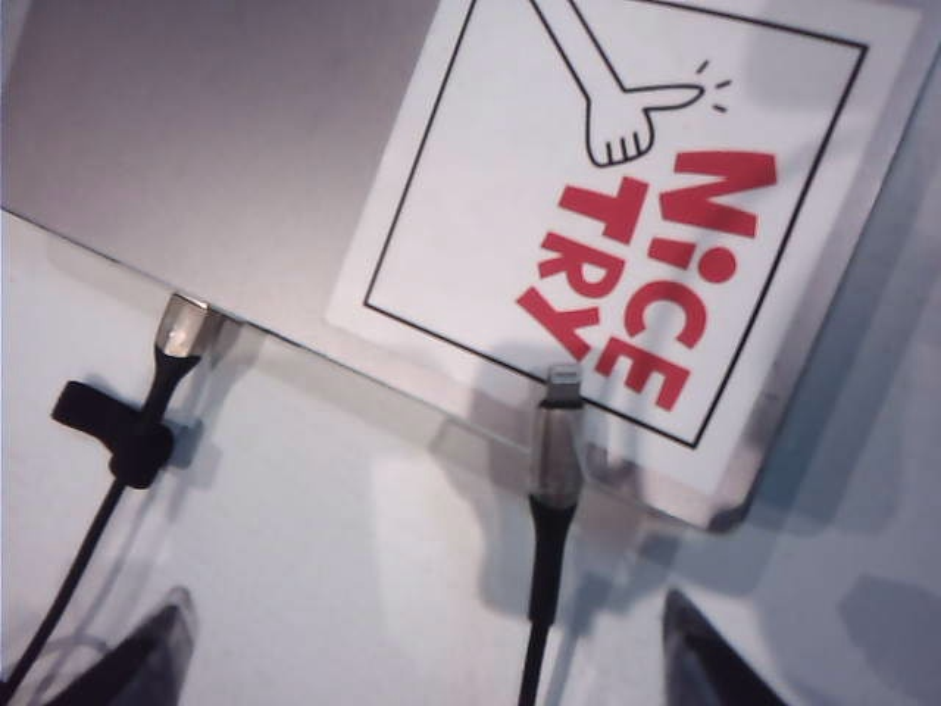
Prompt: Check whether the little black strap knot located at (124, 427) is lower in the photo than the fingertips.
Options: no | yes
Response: no

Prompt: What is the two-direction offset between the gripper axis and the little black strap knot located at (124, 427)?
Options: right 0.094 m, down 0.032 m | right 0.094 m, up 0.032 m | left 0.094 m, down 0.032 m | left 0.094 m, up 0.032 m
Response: left 0.094 m, down 0.032 m

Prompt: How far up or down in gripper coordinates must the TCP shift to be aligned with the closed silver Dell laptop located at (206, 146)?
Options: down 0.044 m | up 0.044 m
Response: up 0.044 m

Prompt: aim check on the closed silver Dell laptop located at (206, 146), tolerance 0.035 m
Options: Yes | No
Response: No

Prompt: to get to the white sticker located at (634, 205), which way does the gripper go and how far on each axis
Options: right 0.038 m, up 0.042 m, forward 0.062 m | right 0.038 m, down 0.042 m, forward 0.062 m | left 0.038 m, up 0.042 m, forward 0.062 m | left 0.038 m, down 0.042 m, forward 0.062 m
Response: right 0.038 m, up 0.042 m, forward 0.062 m

